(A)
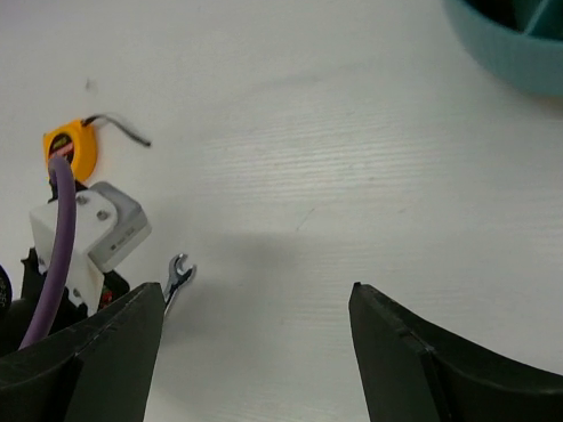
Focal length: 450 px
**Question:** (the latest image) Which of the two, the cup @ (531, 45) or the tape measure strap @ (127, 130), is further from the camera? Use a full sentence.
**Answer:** Comparing the cup @ (531, 45) with the tape measure strap @ (127, 130), the object at greater depth is the tape measure strap.

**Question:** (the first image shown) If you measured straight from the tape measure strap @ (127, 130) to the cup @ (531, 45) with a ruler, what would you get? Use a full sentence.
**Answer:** A straight line from the tape measure strap @ (127, 130) to the cup @ (531, 45) would be 13.0 in long.

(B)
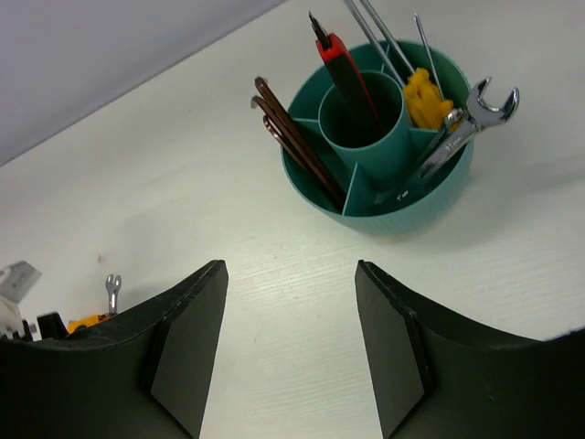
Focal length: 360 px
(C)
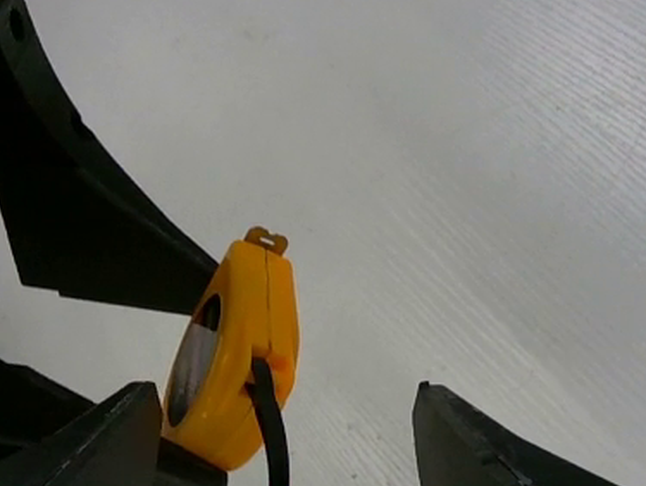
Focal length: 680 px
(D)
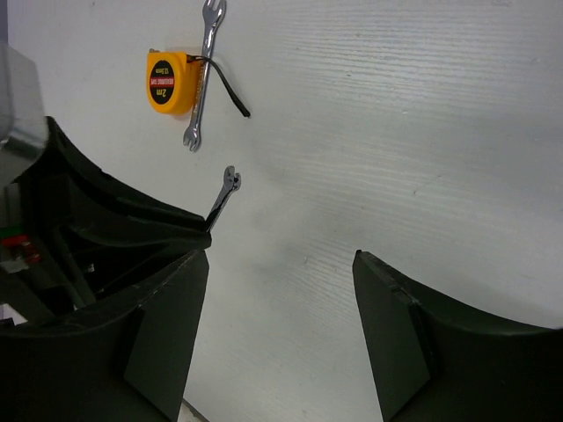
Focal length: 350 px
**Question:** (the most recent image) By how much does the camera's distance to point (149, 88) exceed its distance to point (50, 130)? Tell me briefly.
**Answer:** Depth-wise, point (149, 88) exceeds point (50, 130) by 7.4 in.

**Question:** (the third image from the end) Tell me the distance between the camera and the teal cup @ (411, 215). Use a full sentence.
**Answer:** Along the camera's viewing axis, the teal cup @ (411, 215) is 10.3 in out.

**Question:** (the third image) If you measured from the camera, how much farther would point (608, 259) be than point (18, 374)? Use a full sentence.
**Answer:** The additional distance from the camera to point (608, 259), beyond point (18, 374), is 6.5 in.

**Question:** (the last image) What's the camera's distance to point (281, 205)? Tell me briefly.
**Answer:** Measured from the camera, point (281, 205) is 10.9 in away.

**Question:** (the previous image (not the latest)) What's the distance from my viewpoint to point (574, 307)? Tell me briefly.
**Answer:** The distance from the camera to point (574, 307) is 12.2 in.

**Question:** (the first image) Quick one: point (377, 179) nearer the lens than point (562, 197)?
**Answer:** no

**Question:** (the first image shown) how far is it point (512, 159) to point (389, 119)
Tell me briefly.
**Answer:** The distance from point (512, 159) to point (389, 119) is 3.1 in.

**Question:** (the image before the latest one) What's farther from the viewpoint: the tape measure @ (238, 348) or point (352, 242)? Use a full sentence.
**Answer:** Looking at the tape measure @ (238, 348) and point (352, 242), the one further back is point (352, 242).

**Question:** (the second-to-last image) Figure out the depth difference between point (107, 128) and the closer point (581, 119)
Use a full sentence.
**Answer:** The distance from the camera to point (107, 128) minus the distance to point (581, 119) comes out to 6.6 in.

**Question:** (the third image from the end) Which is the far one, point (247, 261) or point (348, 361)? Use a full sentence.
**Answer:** Between point (247, 261) and point (348, 361), the greater distance from the camera belongs to point (247, 261).

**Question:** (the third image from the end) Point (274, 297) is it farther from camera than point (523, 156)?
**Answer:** yes

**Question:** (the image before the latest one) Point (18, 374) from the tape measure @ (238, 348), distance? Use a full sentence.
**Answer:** In the real scene, point (18, 374) and the tape measure @ (238, 348) are separated by 2.1 in, point to point.

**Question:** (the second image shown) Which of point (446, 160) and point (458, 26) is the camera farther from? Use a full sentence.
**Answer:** Of point (446, 160) and point (458, 26), the more distant from the viewpoint is point (458, 26).

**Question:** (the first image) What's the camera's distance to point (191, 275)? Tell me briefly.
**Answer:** Point (191, 275) lies at roughly 14.4 in from the camera.

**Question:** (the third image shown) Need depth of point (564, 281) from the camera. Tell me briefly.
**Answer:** Point (564, 281) sits 12.3 in from the camera.

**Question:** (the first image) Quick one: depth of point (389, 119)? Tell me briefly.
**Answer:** The distance between the lens and point (389, 119) is 12.0 in.

